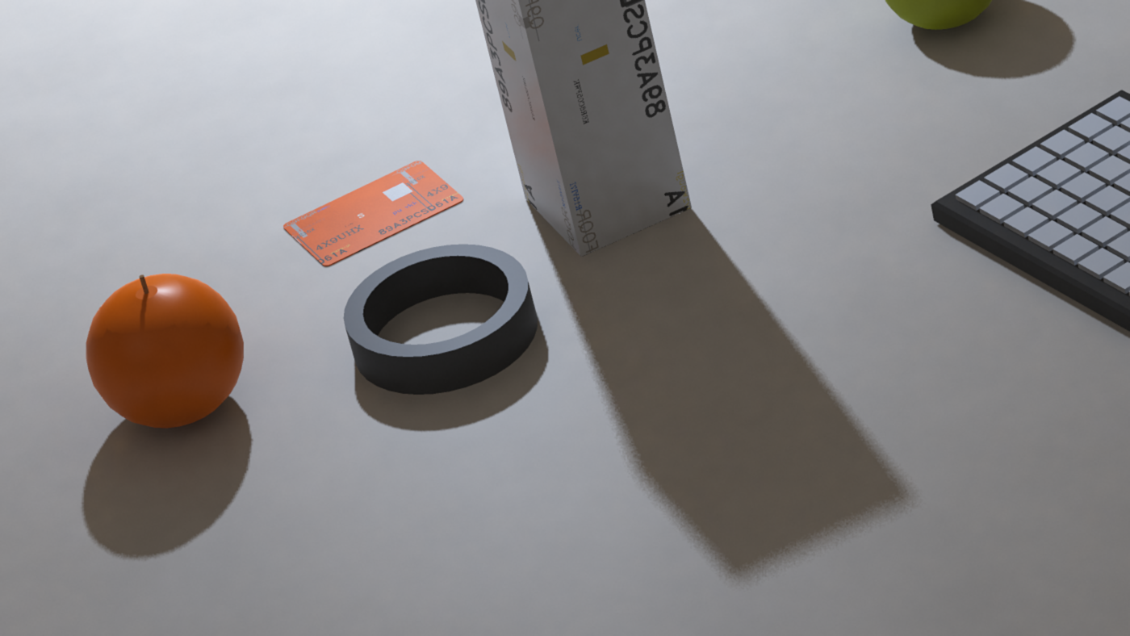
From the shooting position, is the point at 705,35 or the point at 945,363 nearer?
the point at 945,363

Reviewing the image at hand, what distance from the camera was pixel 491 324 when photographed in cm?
225.0

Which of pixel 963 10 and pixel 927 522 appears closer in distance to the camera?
pixel 927 522

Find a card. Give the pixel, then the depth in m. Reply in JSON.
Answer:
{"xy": [373, 213], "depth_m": 2.398}

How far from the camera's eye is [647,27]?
7.468ft

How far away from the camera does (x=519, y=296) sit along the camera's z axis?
226.5 centimetres

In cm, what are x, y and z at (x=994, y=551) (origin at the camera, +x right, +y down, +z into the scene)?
(19.8, 10.8, 206.1)

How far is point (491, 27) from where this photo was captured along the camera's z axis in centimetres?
230.3

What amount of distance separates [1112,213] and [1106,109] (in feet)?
0.311

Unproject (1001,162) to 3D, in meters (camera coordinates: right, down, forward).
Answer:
(0.223, -0.080, 2.293)

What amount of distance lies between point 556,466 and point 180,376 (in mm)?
198

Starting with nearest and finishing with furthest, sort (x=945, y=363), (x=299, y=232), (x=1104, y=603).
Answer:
(x=1104, y=603), (x=945, y=363), (x=299, y=232)

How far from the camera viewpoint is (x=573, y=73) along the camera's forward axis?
89.35 inches

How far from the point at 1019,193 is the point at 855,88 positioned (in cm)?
17.1

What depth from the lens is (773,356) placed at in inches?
87.40

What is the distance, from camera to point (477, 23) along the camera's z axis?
2.538 m

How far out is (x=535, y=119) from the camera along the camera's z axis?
7.535ft

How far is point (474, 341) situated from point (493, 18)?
17.3 cm
